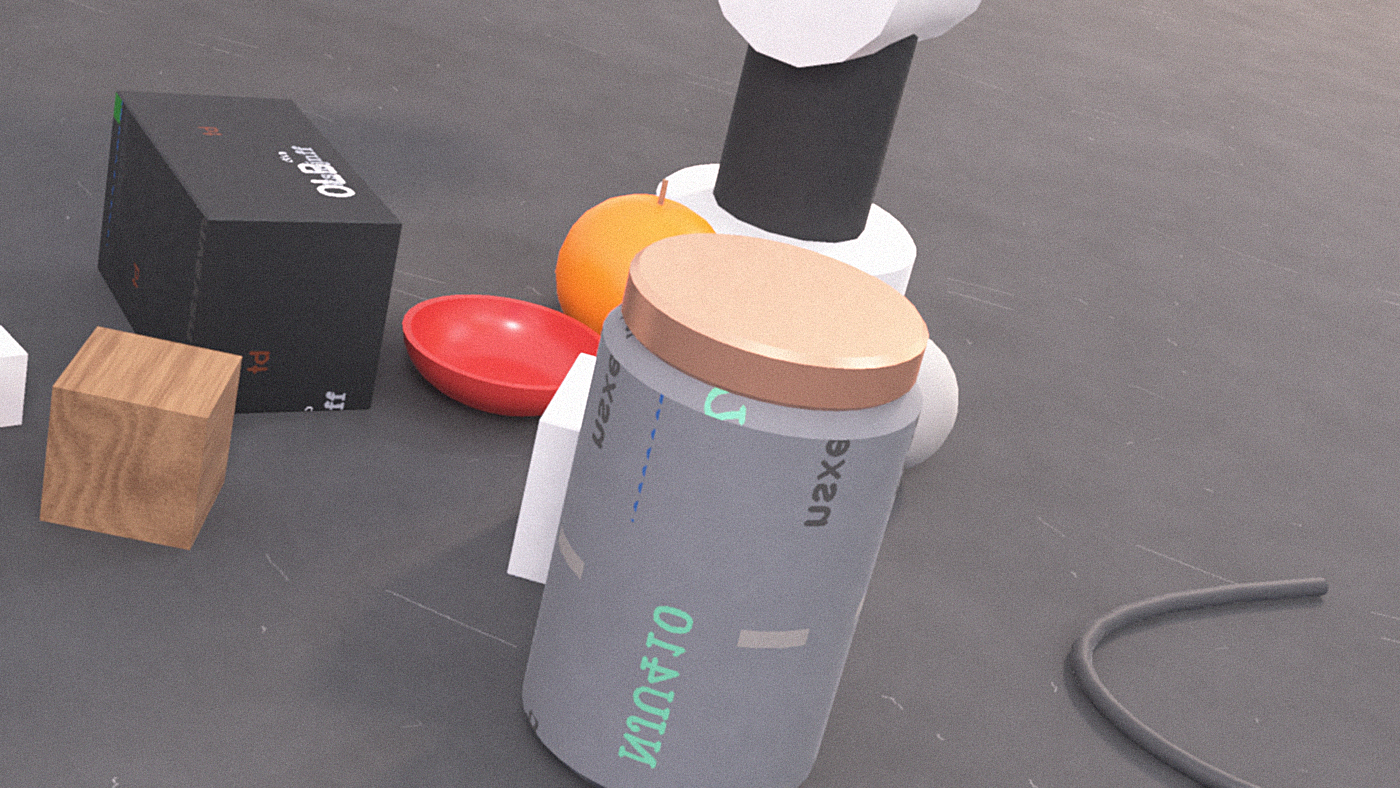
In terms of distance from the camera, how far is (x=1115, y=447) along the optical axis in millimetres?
832

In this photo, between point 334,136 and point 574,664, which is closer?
point 574,664

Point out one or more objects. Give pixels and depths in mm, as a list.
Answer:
- bowl (495, 350): 767 mm
- jar (722, 514): 491 mm

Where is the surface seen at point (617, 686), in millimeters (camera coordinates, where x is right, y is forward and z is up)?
(-22, 518, -77)

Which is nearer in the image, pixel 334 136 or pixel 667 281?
pixel 667 281

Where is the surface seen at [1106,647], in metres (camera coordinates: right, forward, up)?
(0.139, 0.674, -0.087)

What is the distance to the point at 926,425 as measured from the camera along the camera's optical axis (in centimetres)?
72.9

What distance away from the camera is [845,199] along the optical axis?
86.9cm

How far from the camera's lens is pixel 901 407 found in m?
0.50

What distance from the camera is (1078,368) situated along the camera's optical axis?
2.970 ft

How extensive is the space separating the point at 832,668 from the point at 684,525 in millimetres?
69

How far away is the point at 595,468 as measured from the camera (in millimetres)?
510

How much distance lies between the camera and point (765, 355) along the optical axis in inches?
18.76

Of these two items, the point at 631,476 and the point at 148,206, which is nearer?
the point at 631,476

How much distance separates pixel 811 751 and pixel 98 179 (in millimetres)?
458

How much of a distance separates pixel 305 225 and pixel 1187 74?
1.02 meters

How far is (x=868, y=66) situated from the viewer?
842mm

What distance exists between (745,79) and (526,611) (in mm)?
339
